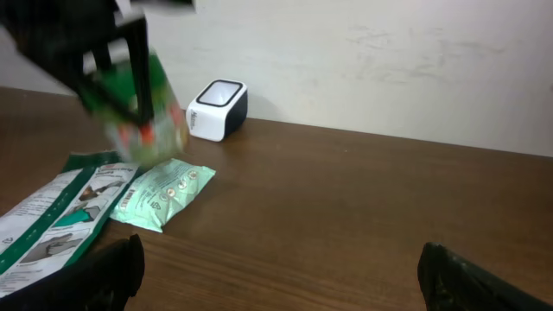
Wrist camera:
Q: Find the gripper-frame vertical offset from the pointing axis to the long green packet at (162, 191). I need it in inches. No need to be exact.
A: down by 4
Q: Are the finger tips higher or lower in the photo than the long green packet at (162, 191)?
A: lower
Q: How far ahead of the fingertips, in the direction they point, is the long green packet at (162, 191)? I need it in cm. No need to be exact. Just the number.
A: 22
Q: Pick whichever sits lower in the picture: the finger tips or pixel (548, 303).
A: pixel (548, 303)
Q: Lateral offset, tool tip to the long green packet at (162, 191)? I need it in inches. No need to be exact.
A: left by 5
